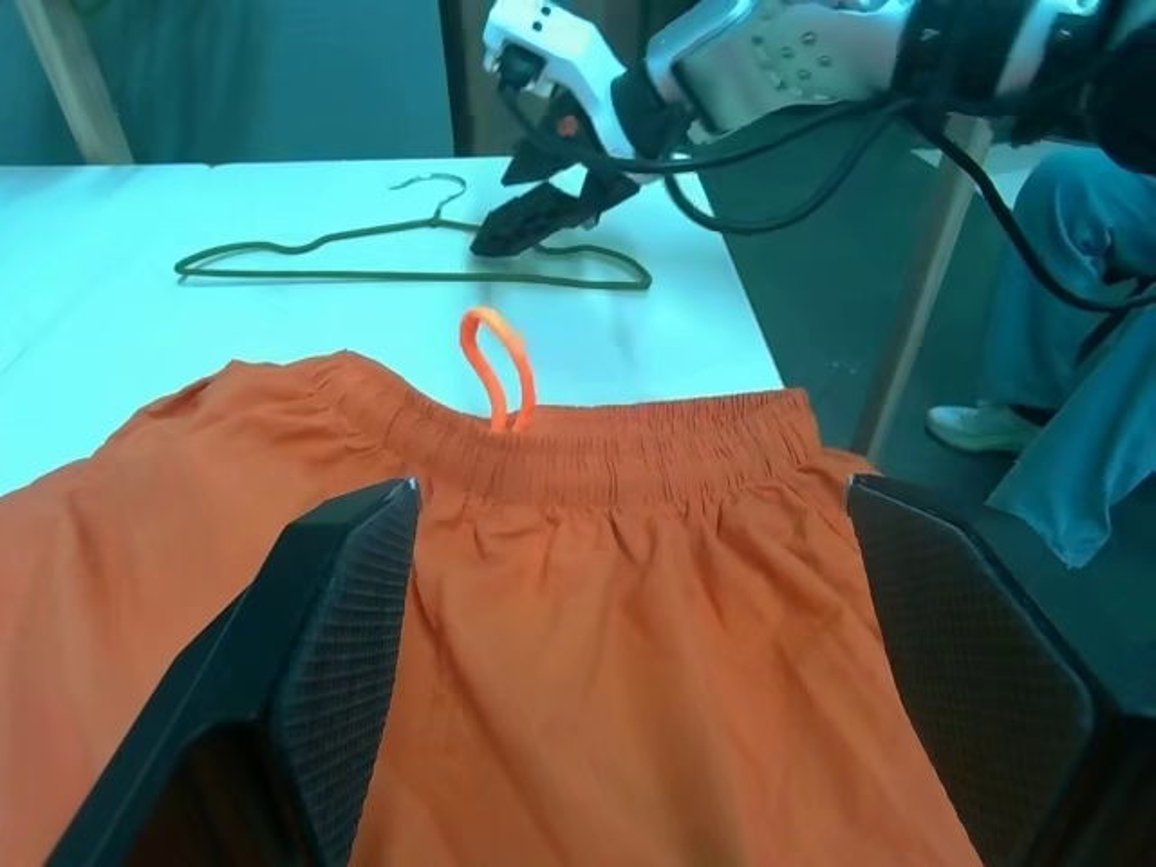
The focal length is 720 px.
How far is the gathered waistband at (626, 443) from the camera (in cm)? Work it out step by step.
Physical span ~ 17.2 cm
Endpoints: (350, 420), (809, 459)
Span in the image = sqrt((809 - 350)**2 + (459 - 420)**2) = 461 px
Depth = focal length * physical span / span in the image = 720 * 17.2 / 461 = 26.9 cm
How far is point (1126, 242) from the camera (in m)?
0.966
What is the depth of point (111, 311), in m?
0.434
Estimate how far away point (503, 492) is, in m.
0.250
